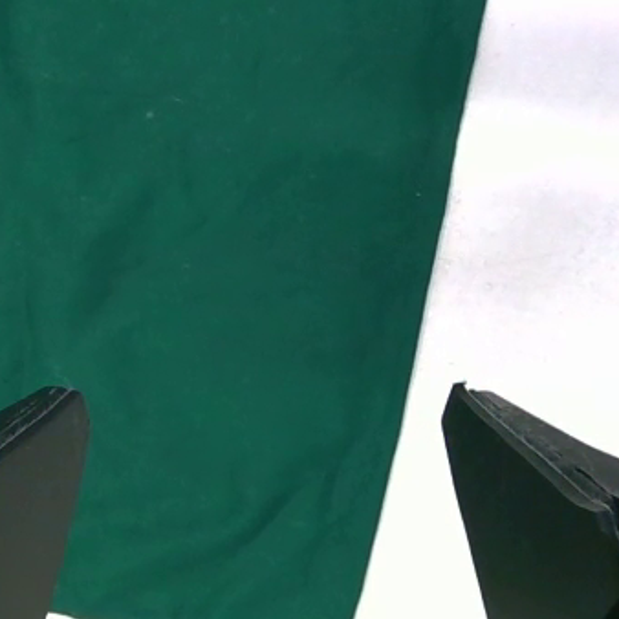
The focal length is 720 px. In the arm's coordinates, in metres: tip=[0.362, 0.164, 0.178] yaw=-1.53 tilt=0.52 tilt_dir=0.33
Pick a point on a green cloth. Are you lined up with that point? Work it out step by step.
Green cloth: at (96, 129)
Where the gripper would land: (321, 201)
Error right in the picture ~ -0.096 m
Error up in the picture ~ 0.028 m
Picture right, in the arm's axes = (cos(yaw), sin(yaw)) = (cos(-1.53), sin(-1.53)) = (0.041, -0.999)
Picture up, in the arm's axes = (-sin(yaw), cos(yaw)) = (0.999, 0.041)
Move = error right * picture right + error up * picture up = -0.096 * (0.041, -0.999) + 0.028 * (0.999, 0.041) = (0.024, 0.097) m
Target = tip + move = (0.362, 0.164) + (0.024, 0.097) = (0.386, 0.261) m
Length of the move = sqrt(0.024**2 + 0.097**2) = 0.100 m
Lined up (within 0.02 m)? 0.100 >= 0.02, so no
